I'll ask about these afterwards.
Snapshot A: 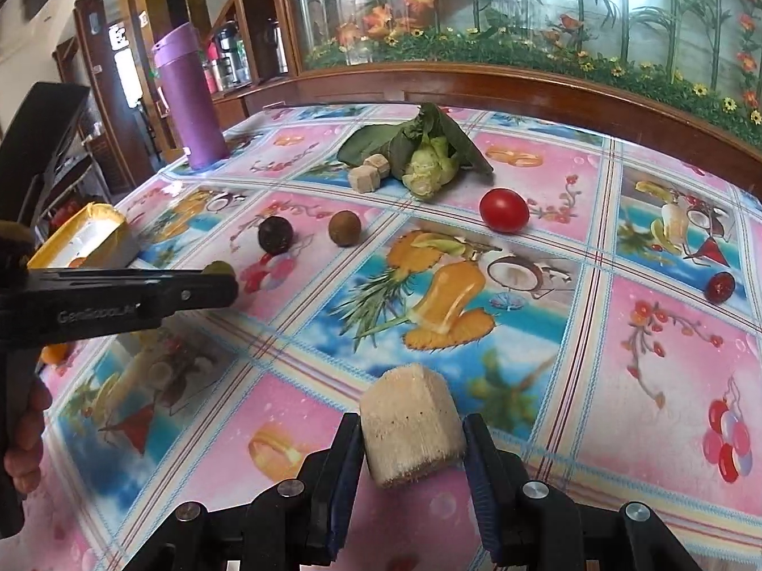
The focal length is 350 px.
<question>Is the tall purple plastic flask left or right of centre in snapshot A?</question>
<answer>left</answer>
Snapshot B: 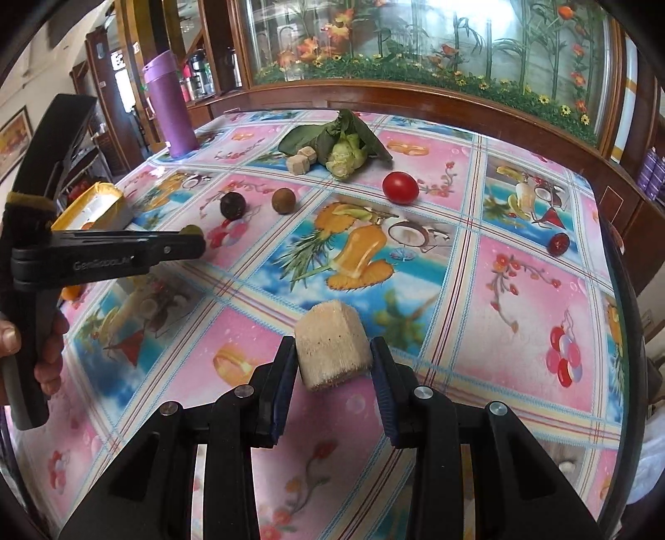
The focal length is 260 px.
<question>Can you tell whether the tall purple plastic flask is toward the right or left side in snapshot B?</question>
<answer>left</answer>
